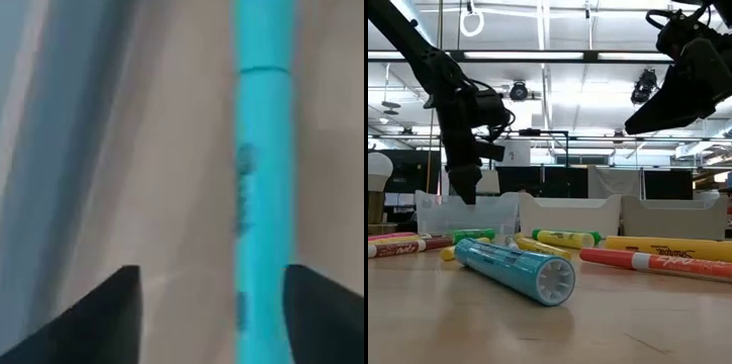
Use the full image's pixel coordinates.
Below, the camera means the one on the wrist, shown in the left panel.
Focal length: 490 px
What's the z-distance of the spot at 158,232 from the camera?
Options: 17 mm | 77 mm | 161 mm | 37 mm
161 mm
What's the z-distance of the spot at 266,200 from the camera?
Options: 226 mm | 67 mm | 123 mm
123 mm
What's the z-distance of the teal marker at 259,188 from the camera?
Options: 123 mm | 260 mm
123 mm
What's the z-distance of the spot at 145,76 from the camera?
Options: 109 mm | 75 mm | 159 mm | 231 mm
159 mm
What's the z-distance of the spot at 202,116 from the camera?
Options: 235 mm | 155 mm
155 mm
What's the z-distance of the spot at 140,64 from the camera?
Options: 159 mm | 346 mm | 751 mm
159 mm
